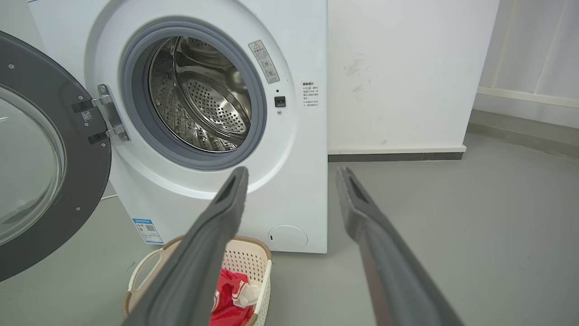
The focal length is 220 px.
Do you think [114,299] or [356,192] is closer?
[356,192]

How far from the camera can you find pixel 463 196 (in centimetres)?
86.2

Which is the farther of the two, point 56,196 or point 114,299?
point 114,299

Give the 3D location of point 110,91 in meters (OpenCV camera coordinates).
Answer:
(-0.412, -0.163, 0.515)

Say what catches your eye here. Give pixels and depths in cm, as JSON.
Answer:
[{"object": "white wall", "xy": [406, 68], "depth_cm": 92.3}]

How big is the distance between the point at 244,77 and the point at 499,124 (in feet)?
5.107

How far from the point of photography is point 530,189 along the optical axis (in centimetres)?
84.4

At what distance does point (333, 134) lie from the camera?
1.105 metres

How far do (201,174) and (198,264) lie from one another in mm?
565

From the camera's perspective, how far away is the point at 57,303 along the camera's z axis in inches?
24.55

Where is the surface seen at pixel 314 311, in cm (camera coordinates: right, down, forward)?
(7.0, 38.0, 55.7)

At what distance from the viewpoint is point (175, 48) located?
791 millimetres

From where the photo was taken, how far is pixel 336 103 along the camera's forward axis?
103.0 centimetres

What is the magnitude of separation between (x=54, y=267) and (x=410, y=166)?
58.89 inches

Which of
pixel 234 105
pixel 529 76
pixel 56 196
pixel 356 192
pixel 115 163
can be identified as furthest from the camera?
pixel 529 76

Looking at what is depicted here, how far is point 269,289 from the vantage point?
1.655 feet

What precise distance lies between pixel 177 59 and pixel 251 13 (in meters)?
0.563

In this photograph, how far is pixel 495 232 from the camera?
0.700 m
